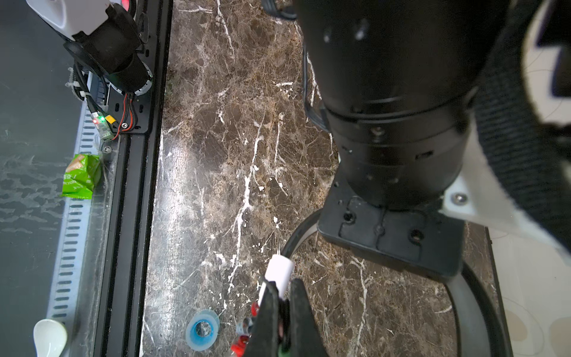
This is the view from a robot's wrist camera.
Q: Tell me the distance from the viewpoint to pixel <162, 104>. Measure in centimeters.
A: 39.6 cm
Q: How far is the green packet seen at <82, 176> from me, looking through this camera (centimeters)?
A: 31.2 cm
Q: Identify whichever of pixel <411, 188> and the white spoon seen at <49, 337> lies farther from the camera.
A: the white spoon seen at <49, 337>
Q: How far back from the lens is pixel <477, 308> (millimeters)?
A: 139 mm
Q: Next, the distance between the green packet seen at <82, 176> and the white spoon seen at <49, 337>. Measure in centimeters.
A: 21.3 cm
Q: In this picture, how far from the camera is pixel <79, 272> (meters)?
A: 0.317 m
